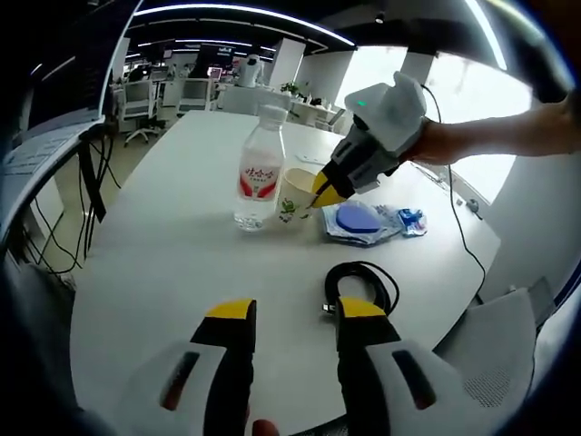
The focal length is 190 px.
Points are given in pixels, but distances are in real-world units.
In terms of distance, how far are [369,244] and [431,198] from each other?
721 mm

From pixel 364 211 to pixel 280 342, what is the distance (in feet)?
1.059

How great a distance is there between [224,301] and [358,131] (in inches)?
10.05

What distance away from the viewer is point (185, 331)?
14.1 centimetres

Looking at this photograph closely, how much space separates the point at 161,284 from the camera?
168 mm

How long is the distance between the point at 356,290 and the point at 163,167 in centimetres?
44.4

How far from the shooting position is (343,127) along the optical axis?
3.706 m

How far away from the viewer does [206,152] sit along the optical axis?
0.449m

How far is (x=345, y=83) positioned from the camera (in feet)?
12.479

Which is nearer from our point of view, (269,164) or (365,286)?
(269,164)

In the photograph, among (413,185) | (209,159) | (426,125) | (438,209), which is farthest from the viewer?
(413,185)

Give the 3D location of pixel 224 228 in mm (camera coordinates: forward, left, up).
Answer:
(269, 105, -17)

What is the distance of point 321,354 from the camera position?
164 mm

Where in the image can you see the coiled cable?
(361,286)

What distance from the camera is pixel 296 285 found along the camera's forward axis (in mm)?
230

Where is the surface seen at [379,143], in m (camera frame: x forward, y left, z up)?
(0.199, -0.097, 0.085)

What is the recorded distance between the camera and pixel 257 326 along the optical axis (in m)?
0.174

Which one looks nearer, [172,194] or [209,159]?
[172,194]
